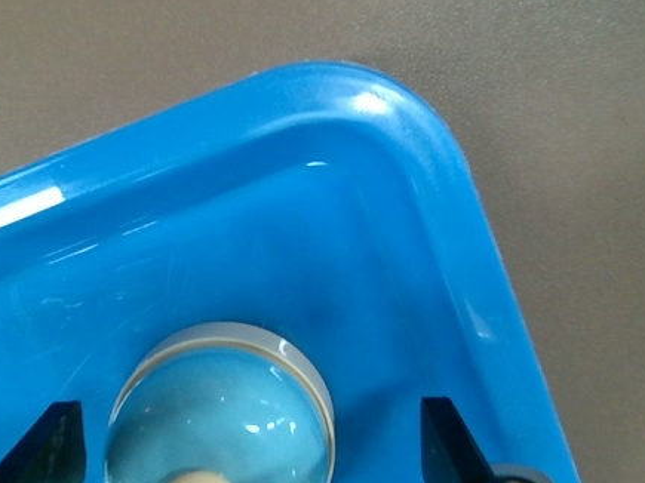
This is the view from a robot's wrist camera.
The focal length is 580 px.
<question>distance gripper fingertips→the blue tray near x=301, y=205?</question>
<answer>2.4 in.</answer>
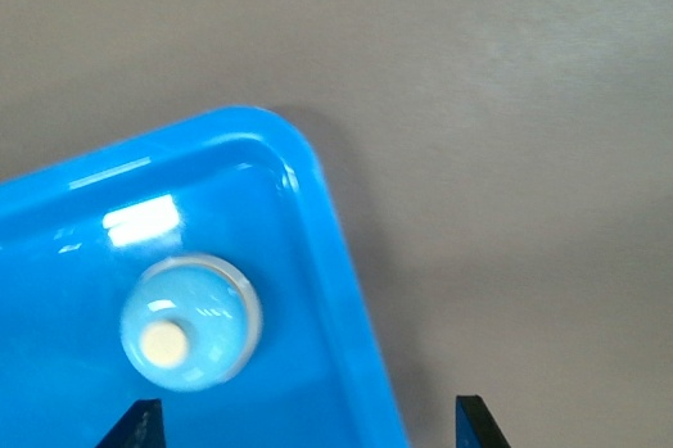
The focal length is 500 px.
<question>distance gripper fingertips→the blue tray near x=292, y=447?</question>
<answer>4.1 in.</answer>
